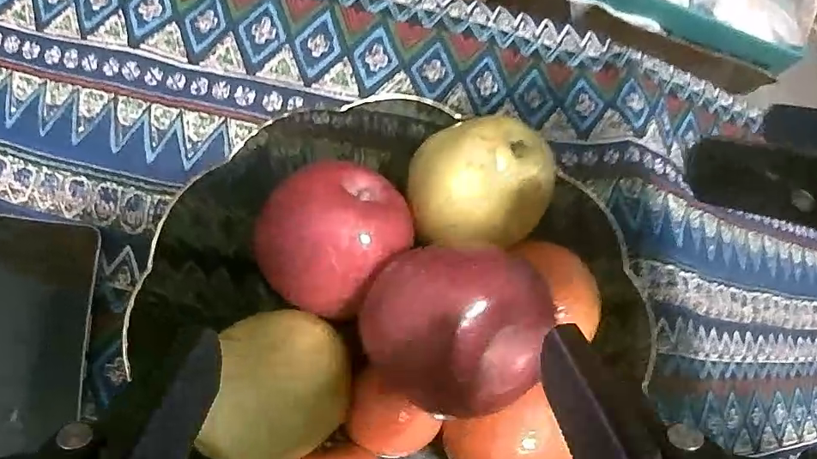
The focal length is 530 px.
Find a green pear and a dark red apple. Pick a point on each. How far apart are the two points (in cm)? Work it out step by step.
Green pear: pixel (283, 395), depth ≈ 19.1 cm
Dark red apple: pixel (335, 220), depth ≈ 21.6 cm
Offset across the image ≈ 7.0 cm
Depth offset = 21.6 - 19.1 = 2.5 cm
Distance = √(offset across the image² + depth offset²) = √(7.0² + 2.5²) = 7.4 cm
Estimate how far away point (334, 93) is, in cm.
30.9
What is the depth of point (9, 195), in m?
0.242
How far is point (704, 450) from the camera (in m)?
0.065
